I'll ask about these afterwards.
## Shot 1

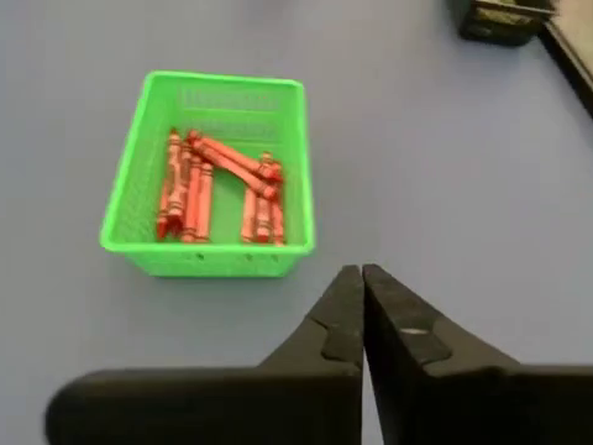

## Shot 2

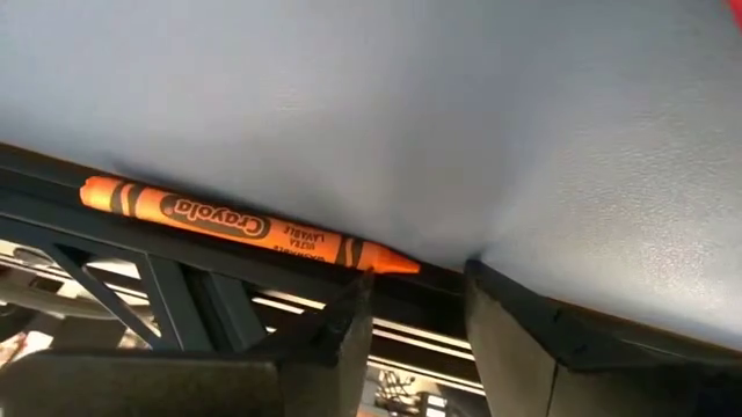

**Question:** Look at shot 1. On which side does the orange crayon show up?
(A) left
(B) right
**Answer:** A

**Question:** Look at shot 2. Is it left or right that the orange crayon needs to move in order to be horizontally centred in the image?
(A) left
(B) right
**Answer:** B

